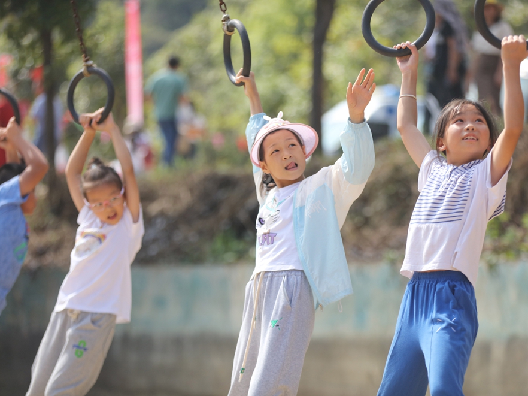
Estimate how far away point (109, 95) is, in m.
8.242
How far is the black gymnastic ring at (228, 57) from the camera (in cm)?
715.6
